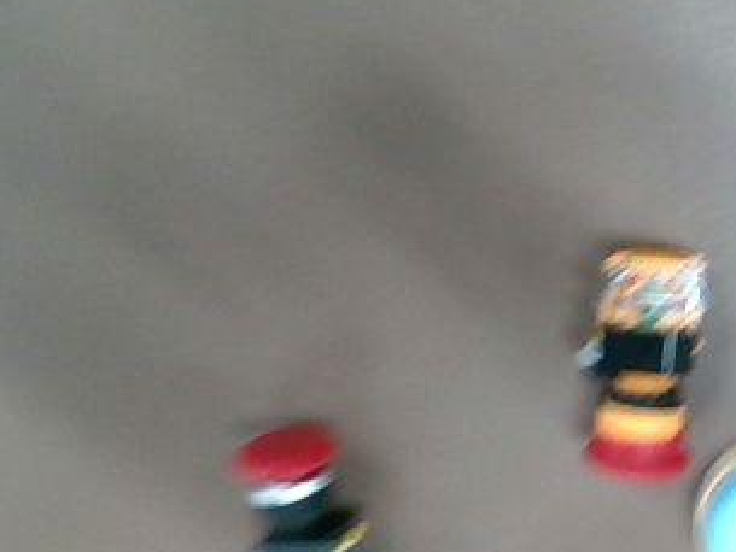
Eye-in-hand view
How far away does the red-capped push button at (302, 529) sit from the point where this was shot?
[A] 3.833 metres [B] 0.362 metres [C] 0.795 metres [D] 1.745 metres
[B] 0.362 metres
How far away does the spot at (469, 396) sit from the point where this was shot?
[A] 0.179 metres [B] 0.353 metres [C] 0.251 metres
[B] 0.353 metres
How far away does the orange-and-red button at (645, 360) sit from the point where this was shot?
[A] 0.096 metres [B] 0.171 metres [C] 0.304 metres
[C] 0.304 metres
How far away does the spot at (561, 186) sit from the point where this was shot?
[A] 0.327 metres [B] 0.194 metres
[A] 0.327 metres
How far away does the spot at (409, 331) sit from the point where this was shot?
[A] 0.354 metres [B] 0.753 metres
[A] 0.354 metres
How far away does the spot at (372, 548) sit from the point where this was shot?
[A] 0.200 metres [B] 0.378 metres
[B] 0.378 metres
